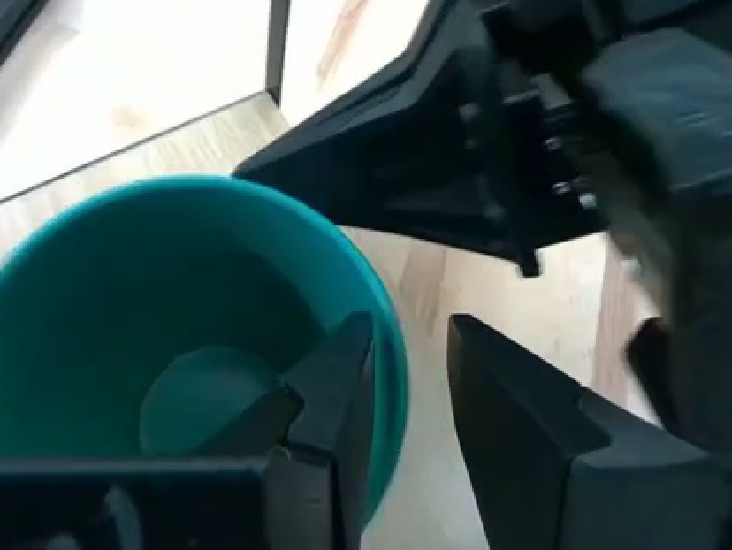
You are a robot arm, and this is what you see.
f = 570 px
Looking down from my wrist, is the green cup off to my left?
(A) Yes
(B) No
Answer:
A
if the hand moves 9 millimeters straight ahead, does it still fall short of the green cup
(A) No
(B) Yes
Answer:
B
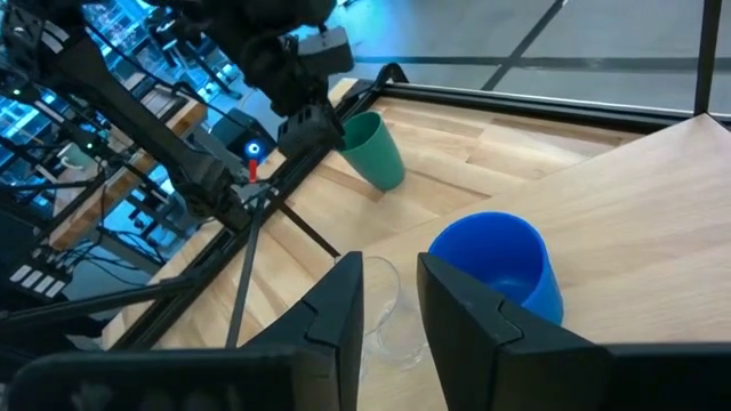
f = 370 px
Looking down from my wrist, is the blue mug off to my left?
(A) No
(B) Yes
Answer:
A
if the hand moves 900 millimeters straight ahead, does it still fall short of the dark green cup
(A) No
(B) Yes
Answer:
A
